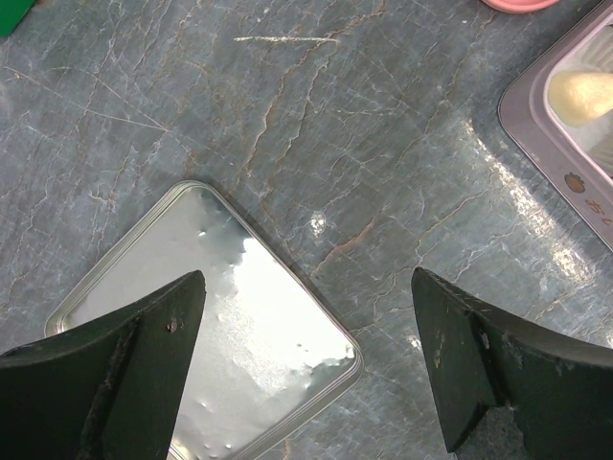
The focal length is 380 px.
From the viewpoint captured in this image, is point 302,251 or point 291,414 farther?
point 291,414

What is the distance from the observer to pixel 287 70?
0.24 metres

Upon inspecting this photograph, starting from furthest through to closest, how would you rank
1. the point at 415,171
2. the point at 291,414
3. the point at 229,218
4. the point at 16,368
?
the point at 291,414 → the point at 229,218 → the point at 415,171 → the point at 16,368

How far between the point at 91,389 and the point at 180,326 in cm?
4.8

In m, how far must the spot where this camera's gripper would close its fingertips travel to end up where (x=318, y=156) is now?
0.12

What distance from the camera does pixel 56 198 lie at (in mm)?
276

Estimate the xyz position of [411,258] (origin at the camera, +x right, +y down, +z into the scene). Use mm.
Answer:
(67, 18, 252)

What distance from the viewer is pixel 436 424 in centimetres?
27.1

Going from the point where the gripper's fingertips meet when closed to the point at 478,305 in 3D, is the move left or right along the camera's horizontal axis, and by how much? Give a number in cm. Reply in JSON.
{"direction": "right", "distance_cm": 4.8}

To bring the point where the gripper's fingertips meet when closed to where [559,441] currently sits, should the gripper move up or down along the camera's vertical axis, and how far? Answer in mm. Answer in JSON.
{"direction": "down", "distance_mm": 18}

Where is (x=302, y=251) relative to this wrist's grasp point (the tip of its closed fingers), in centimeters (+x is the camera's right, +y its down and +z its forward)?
(-0.5, -0.5, 11.1)

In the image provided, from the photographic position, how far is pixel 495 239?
0.24m

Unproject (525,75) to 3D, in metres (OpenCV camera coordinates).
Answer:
(0.120, -0.088, 0.209)

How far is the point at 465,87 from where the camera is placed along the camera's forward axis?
0.752 ft

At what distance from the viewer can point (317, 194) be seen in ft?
0.83

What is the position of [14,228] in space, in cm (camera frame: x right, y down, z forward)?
(-22.9, -0.2, 28.5)

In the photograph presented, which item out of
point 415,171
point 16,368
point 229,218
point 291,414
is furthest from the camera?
point 291,414

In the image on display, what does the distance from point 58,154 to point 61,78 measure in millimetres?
53

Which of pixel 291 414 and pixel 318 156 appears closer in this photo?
pixel 318 156

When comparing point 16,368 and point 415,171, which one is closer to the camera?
point 16,368

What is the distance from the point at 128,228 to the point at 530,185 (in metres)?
0.28

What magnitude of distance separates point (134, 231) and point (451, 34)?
0.818 feet

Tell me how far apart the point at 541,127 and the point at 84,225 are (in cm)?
30.2

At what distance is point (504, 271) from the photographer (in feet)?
0.81

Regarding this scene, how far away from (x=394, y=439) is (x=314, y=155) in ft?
0.71

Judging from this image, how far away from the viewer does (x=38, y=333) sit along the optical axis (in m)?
0.30

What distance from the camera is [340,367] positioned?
27.1 centimetres
